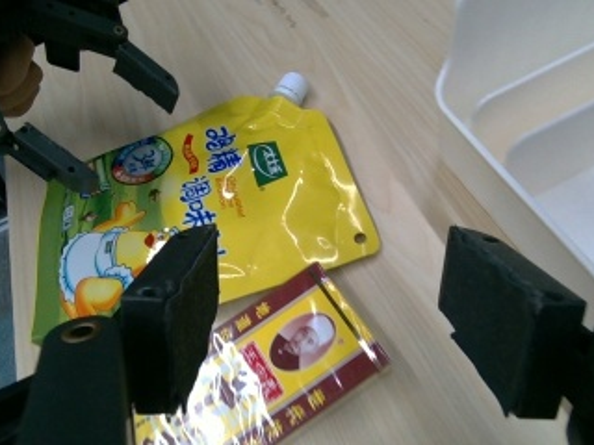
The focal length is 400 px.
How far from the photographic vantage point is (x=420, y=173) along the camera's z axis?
23.8 cm

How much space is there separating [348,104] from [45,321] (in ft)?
0.756

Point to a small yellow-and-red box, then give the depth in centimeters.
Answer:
(288, 362), 18.0 centimeters

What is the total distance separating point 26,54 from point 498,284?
0.910 feet

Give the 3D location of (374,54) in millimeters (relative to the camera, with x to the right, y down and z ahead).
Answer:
(56, -122, 294)

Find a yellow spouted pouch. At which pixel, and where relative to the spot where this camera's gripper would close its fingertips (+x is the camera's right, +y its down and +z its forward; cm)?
(214,195), offset (-5.6, -2.2, 12.4)

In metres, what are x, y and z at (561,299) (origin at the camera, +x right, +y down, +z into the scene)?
(0.044, 0.013, 0.068)

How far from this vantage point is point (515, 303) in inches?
2.85

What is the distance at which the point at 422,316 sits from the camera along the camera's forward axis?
7.89 inches

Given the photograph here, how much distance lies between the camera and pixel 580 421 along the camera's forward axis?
6.5cm

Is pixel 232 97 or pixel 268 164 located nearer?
pixel 268 164

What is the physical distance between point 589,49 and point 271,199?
6.49 inches

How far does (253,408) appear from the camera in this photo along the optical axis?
0.572 feet

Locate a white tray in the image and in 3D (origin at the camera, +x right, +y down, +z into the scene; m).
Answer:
(567, 121), at (0.112, -0.042, 0.168)

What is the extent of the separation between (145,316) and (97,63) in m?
0.377

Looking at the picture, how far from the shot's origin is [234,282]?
0.700ft

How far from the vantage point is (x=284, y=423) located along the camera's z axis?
6.64 inches

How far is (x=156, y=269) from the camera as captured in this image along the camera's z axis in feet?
0.250

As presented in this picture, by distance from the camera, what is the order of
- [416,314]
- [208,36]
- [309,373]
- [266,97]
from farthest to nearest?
[208,36], [266,97], [416,314], [309,373]

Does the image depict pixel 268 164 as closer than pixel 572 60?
No
